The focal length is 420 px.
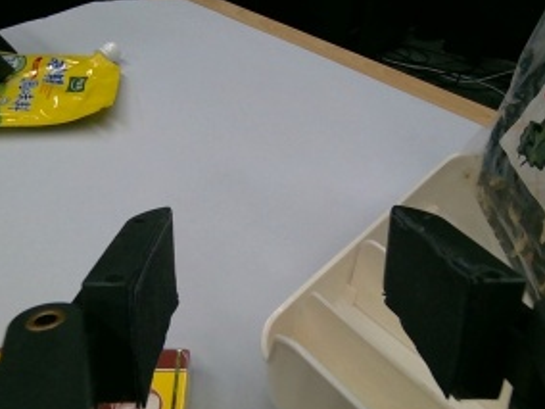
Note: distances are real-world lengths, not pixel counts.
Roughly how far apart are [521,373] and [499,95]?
2.049 metres

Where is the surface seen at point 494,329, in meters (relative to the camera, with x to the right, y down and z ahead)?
(0.037, 0.021, 0.072)

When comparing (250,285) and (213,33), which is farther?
(213,33)

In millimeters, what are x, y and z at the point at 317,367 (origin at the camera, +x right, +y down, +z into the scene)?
(15, 57, 145)

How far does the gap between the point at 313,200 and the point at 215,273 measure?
10.3 centimetres

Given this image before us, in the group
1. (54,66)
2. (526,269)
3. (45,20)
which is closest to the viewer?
(526,269)

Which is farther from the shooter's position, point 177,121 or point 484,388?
point 177,121

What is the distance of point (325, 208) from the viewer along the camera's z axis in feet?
1.087

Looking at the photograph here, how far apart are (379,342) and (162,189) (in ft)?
0.645

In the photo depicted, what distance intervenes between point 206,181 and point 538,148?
226 millimetres

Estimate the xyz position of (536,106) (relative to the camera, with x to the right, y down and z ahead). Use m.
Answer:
(0.140, -0.052, 0.232)

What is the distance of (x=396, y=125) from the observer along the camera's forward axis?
0.417m

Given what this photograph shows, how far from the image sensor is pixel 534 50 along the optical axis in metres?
0.241

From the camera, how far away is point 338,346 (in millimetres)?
201

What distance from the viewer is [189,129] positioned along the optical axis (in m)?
0.391

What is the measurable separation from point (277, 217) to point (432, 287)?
241mm

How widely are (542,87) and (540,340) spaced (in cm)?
21.1

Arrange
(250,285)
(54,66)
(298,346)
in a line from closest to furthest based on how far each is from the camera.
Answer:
(298,346) → (250,285) → (54,66)

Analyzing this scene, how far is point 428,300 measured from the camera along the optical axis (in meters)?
0.081

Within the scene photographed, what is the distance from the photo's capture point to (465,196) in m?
0.321

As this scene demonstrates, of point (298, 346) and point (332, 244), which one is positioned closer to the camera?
point (298, 346)

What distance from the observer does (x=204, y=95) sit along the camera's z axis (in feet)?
1.425

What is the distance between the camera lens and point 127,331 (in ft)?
0.222
